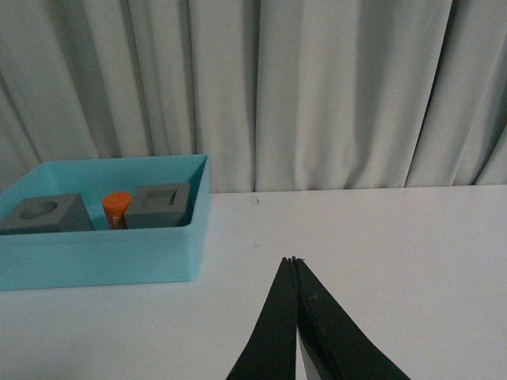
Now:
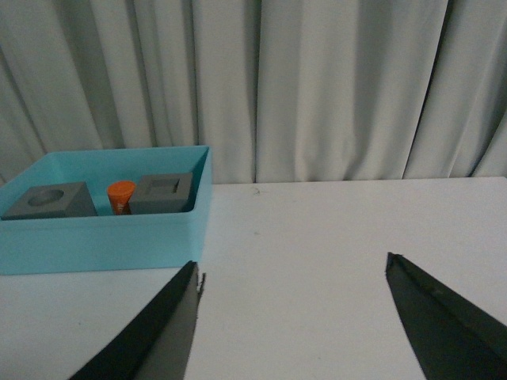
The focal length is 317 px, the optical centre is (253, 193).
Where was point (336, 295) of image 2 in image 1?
hidden
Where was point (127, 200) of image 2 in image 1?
[122, 212]
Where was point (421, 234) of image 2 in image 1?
[425, 245]
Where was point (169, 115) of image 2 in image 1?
[167, 124]
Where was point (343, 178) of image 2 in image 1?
[344, 187]
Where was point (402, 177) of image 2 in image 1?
[404, 186]
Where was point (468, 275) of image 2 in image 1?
[475, 289]
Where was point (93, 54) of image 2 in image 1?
[89, 62]
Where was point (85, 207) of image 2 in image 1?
[79, 219]
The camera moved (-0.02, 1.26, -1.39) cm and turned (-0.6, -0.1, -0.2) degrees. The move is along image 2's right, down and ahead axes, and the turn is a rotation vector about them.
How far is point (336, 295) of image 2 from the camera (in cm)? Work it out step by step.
In image 1: hidden, so can't triangulate
Depth ≈ 43.0 cm
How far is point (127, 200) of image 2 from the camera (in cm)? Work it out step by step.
In image 1: (122, 212)
Lens distortion: small
With the camera's turn undone = (122, 212) rotated by (0.6, 0.1, 0.2) degrees = (123, 208)
Disparity in y = 208 - 200 = 8 px, too small to triangulate
Depth ≈ 50.5 cm
